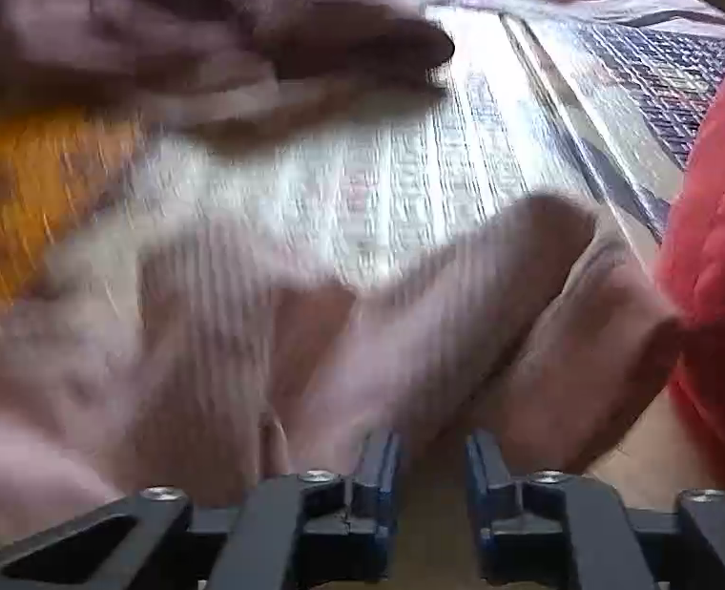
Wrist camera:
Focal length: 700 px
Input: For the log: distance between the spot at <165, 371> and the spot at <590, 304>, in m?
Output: My estimate is 0.11 m.
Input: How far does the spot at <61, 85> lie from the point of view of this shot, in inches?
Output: 18 in, roughly.
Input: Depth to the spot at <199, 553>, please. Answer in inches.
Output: That's 3 in.
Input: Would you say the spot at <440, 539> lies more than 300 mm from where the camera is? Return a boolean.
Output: false
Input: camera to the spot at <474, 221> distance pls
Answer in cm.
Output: Around 32 cm.
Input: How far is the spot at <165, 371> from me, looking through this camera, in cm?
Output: The spot at <165, 371> sits about 19 cm away.
